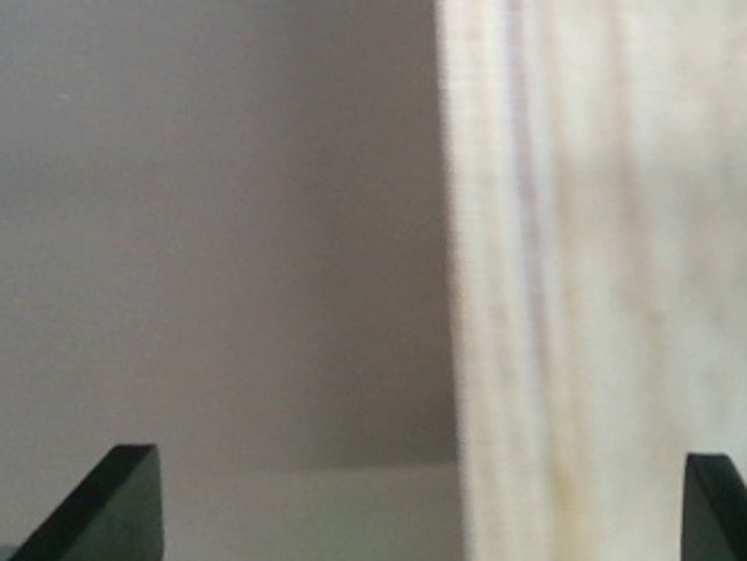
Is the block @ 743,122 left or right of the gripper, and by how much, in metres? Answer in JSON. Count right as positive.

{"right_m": 0.121}

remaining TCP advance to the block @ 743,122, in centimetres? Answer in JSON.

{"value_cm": 21.4}

